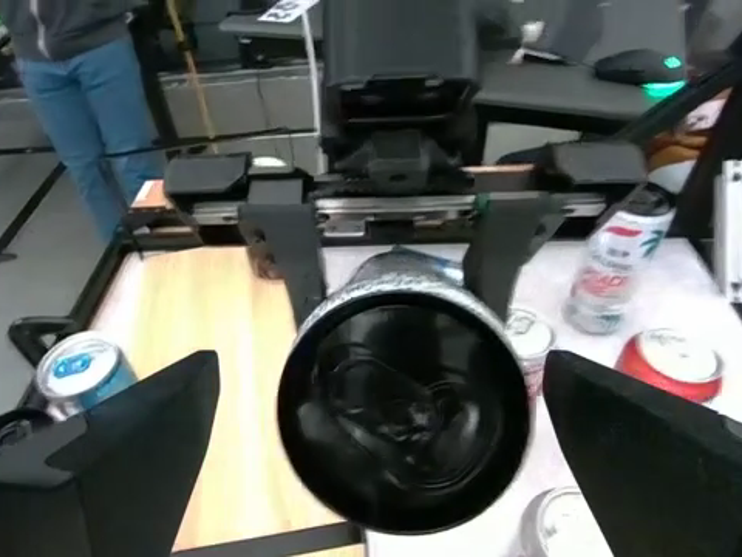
Which arrow key, right or left, moves a cursor on this image from the red can at (663, 358) toward the silver can at (84, 369)? Format: JSON
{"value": "left"}
To set a sponge in the same half of the image as the silver can at (84, 369), should the robot put it in the right or left half? Format: JSON
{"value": "left"}
Seen from the wrist camera, if the gripper carried a box over to the red can at (663, 358), which way would the gripper move, right or left? Format: JSON
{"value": "right"}
